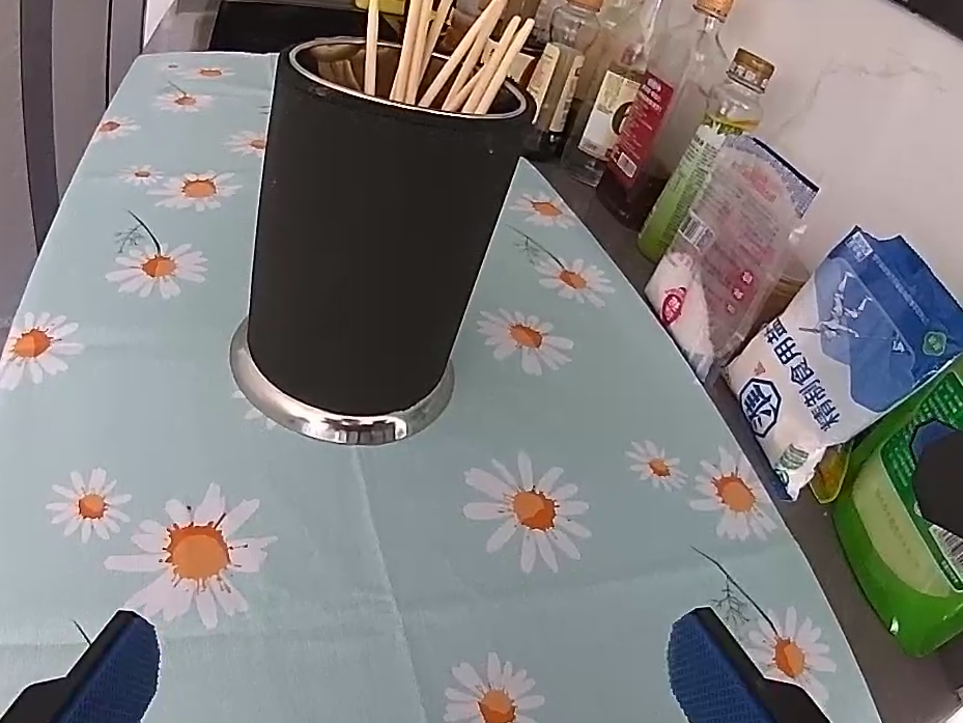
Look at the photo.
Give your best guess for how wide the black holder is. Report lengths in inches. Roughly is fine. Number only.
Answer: 4
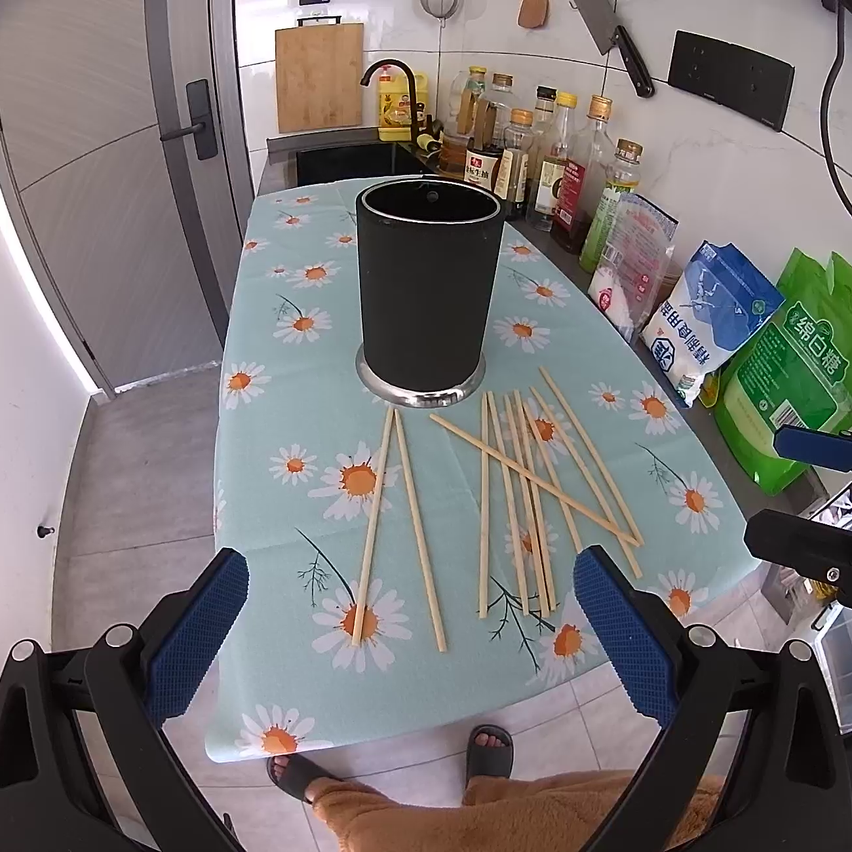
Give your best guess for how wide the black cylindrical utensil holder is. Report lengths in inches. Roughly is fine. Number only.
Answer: 4
